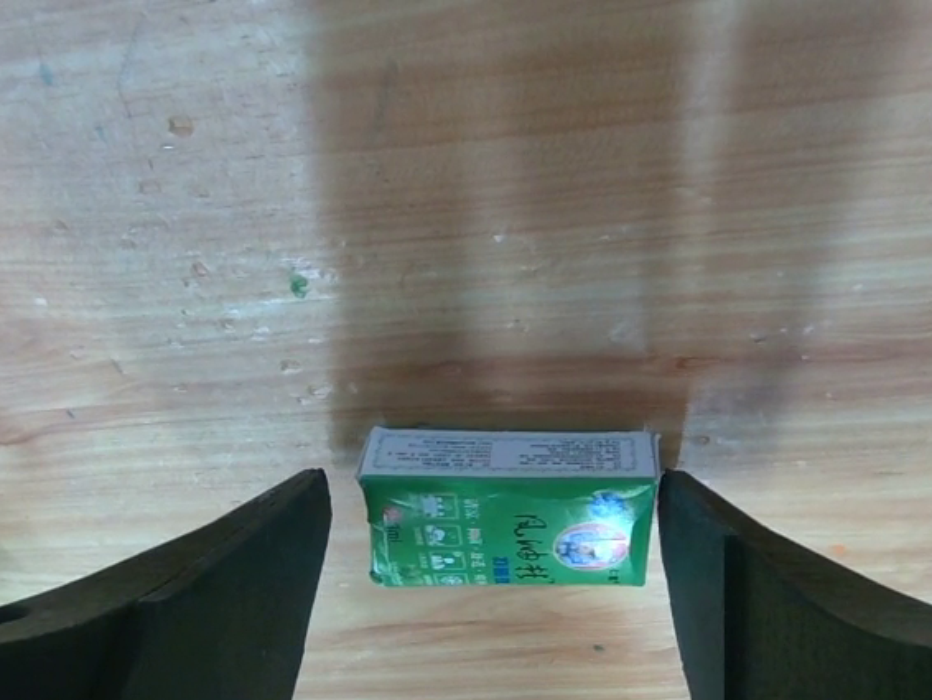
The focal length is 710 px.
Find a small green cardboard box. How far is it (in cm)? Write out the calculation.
Pixel: (499, 506)
Edge pixels: (368, 507), (652, 507)
Apparent size = 652 - 368 = 284 px
Physical size ≈ 5.4 cm
Depth = focal length · physical size / apparent size = 710 · 5.4 / 284 = 13.5 cm
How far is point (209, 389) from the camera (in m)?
0.144
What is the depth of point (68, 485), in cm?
16.8
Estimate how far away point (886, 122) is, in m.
0.101
